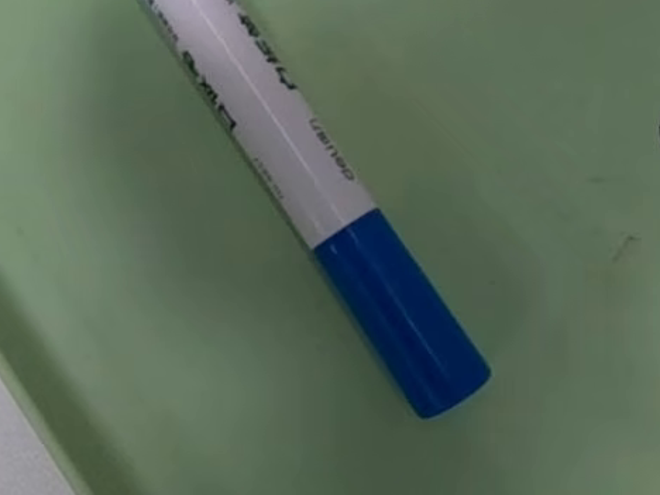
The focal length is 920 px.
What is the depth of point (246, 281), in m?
0.189
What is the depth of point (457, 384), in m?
0.168
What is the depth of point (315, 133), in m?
0.177
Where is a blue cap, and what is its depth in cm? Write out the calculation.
Position in the image: (402, 313)
Opposite edges: (344, 228), (460, 401)
Size in the image = √((460 − 344)² + (401 − 228)²) = 208 px
True size ≈ 3.8 cm
Depth = focal length × true size ÷ size in the image = 920 × 3.8 ÷ 208 = 16.8 cm
